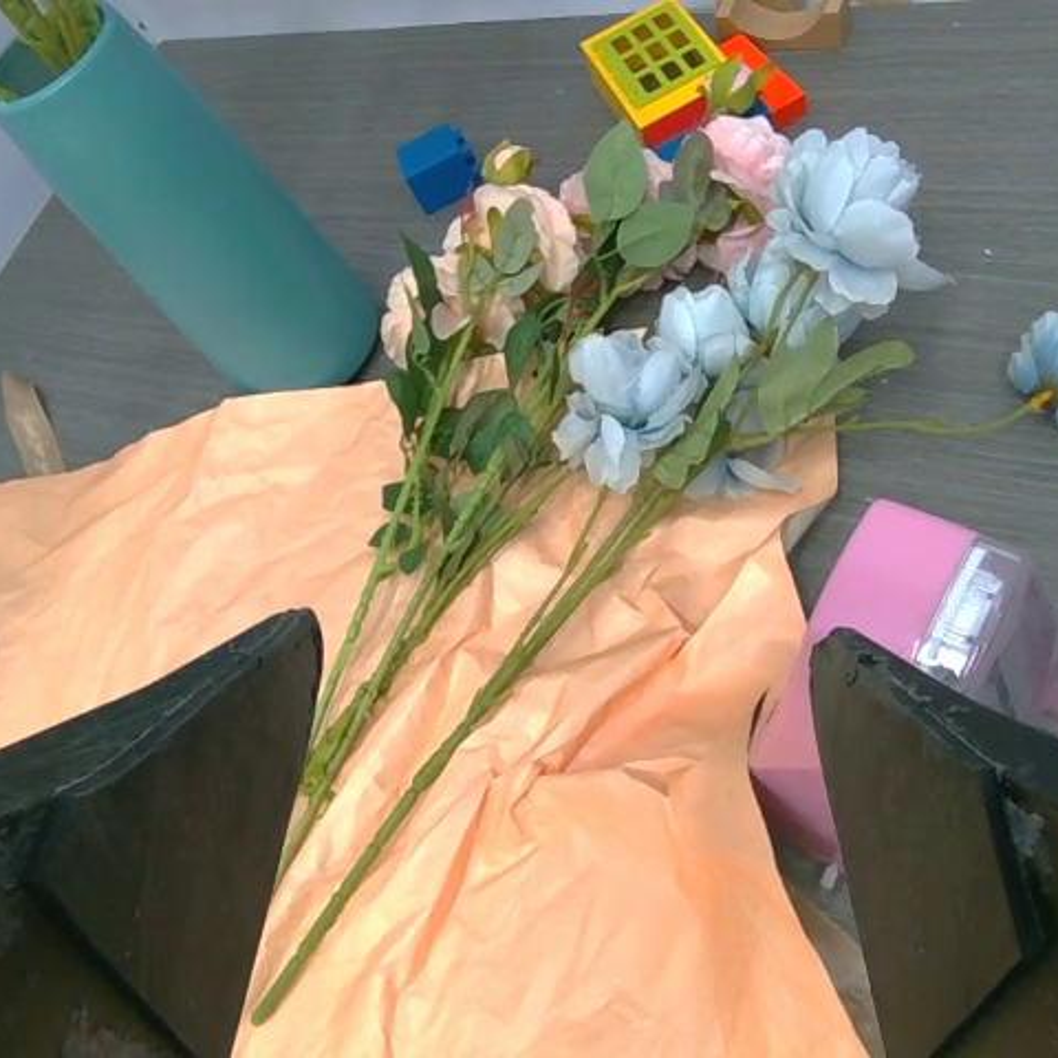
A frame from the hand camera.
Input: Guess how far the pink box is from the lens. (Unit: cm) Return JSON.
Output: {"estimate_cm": 20.3}
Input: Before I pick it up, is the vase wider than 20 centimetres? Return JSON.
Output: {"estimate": false}
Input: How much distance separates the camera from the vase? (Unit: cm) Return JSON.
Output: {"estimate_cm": 42.8}
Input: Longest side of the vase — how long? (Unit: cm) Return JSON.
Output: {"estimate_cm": 20.2}
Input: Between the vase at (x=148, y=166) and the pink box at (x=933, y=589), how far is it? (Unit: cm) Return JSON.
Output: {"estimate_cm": 39.4}
